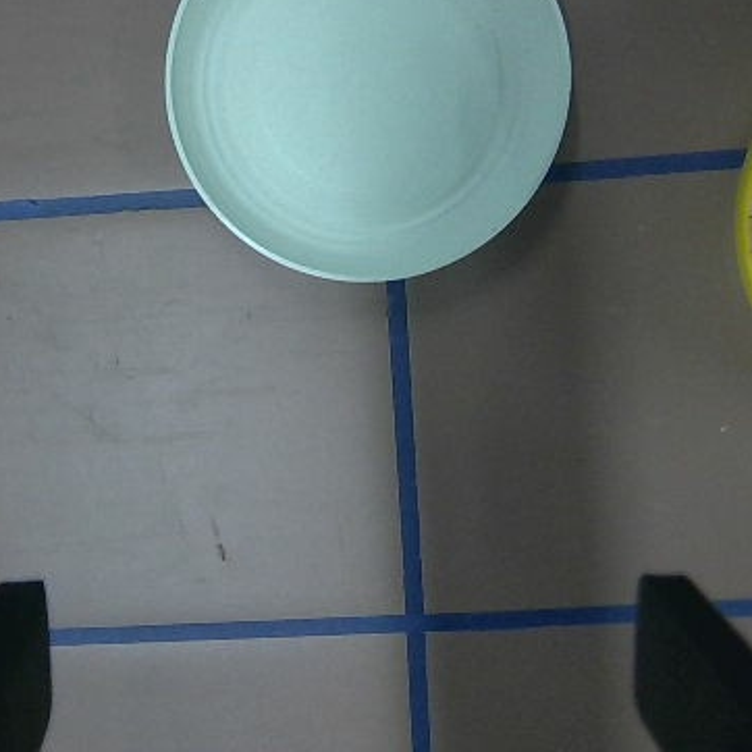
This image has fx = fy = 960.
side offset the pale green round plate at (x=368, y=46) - Right 4.0 centimetres
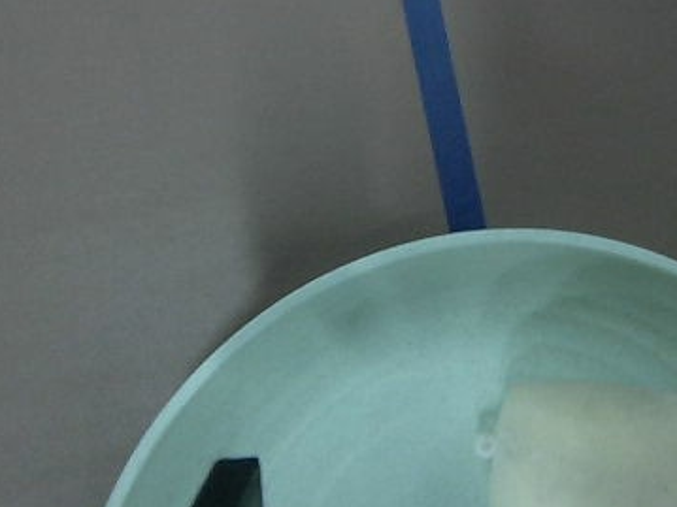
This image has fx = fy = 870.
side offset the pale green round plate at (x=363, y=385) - Left 3.4 centimetres
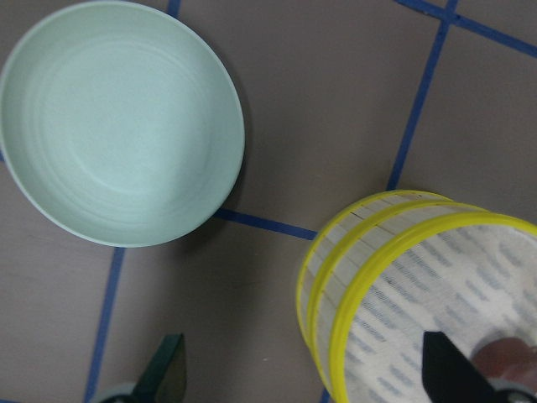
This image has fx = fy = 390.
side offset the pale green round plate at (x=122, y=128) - Left 14.7 centimetres
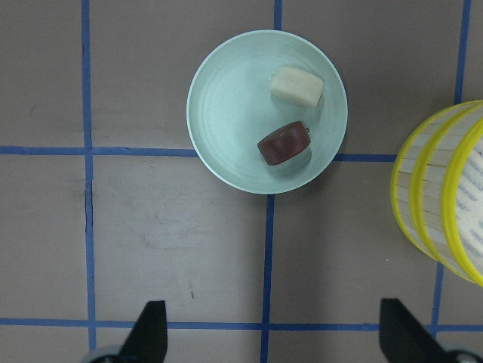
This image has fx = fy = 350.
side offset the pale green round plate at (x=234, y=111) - Left 2.7 centimetres
